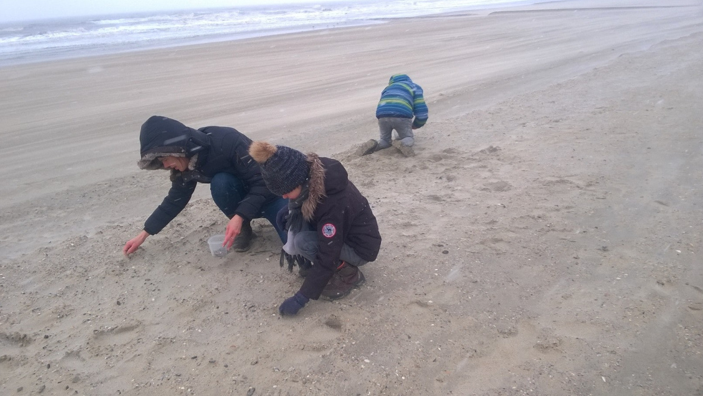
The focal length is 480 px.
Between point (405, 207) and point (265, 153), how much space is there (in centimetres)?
208

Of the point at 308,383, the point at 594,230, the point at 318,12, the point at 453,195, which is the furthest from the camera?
the point at 318,12

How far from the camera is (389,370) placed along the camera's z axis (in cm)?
264

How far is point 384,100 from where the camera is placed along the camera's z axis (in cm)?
604

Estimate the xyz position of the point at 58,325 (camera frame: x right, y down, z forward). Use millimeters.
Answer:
(-1996, 868, 3264)

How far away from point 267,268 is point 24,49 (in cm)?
2563

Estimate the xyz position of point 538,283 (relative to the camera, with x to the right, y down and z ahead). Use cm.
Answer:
(127, 58, 327)

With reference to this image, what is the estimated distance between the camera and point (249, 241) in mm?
4051

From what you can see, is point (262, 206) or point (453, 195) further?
point (453, 195)

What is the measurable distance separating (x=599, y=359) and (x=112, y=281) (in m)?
3.40

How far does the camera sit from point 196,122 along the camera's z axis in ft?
26.8

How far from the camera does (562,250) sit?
362 cm

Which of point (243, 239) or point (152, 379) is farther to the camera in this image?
point (243, 239)

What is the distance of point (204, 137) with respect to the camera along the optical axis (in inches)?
139

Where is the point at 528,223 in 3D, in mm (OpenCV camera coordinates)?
(1485, 210, 4038)

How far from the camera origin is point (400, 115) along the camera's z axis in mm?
5865

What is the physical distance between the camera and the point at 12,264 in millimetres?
4086

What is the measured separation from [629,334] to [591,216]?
1.50m

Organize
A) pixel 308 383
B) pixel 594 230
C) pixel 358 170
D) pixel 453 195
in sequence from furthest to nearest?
pixel 358 170
pixel 453 195
pixel 594 230
pixel 308 383

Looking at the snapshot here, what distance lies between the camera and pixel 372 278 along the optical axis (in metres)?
3.46

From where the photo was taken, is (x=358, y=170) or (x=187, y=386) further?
(x=358, y=170)

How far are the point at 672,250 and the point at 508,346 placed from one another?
1684mm

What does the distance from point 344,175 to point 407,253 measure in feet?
3.69
